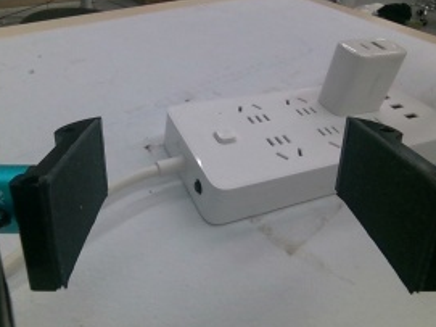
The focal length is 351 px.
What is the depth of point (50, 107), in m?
0.28
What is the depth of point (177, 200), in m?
0.22
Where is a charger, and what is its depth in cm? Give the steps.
Location: (361, 74)
Edge pixels: (330, 66), (390, 87)
Size in pixels = √((390 - 330)² + (87 - 66)²) = 64 px
Physical size ≈ 4.8 cm
Depth = focal length × physical size / size in pixels = 351 × 4.8 / 64 = 26.3 cm
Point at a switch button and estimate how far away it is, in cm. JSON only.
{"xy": [224, 137], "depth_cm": 21.8}
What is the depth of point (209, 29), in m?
0.46
